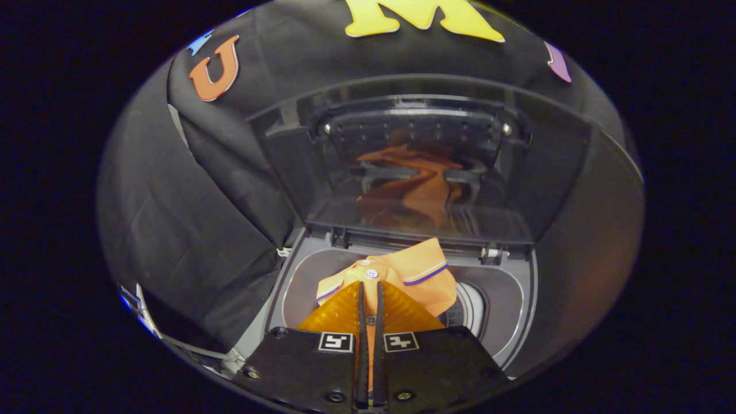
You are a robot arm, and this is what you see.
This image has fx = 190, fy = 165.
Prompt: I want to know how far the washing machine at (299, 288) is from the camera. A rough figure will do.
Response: 0.22 m

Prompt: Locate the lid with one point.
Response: (419, 167)

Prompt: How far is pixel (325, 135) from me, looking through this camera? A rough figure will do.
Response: 0.15 m

